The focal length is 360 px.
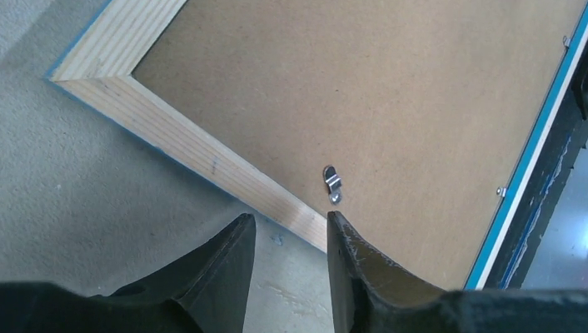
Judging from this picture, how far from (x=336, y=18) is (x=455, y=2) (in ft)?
0.344

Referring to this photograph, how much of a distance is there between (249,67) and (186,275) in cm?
9.1

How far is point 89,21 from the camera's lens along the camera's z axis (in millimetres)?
117

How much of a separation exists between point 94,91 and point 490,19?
0.858 feet

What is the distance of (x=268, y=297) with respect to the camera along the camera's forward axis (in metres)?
0.185

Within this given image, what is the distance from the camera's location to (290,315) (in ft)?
0.648

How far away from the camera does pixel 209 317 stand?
0.079 m

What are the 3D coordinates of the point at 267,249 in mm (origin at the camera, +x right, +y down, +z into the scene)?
(-13, 41, 179)

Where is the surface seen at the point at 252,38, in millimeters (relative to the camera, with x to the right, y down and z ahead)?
(-17, -52, 144)

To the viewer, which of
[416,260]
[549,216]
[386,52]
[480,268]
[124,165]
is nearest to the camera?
[124,165]

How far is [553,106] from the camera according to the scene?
334mm

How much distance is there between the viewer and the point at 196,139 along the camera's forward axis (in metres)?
0.129

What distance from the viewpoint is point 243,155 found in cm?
15.3

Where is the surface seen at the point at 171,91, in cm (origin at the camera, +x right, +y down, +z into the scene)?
(-4.4, -2.7, 13.0)

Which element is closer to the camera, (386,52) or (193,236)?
(193,236)

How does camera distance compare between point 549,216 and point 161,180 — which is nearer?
point 161,180

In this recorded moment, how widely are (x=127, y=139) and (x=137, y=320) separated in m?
0.098

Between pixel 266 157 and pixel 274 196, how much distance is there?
18 millimetres

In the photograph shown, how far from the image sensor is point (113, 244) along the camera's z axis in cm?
13.5

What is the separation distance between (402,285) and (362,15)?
0.463 feet

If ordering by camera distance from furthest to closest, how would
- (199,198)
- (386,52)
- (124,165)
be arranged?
1. (386,52)
2. (199,198)
3. (124,165)

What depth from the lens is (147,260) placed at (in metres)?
0.144

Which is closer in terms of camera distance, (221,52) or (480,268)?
(221,52)
